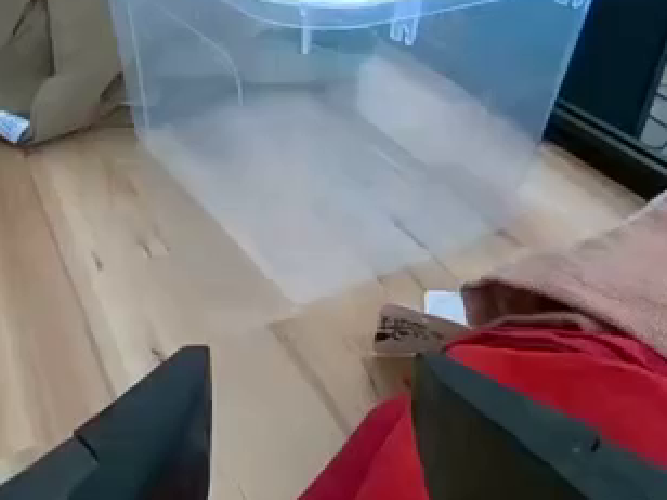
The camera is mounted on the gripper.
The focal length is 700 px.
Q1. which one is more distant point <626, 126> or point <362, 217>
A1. point <626, 126>

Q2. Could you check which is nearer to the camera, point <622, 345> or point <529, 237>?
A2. point <622, 345>

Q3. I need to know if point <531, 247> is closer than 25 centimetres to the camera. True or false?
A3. false

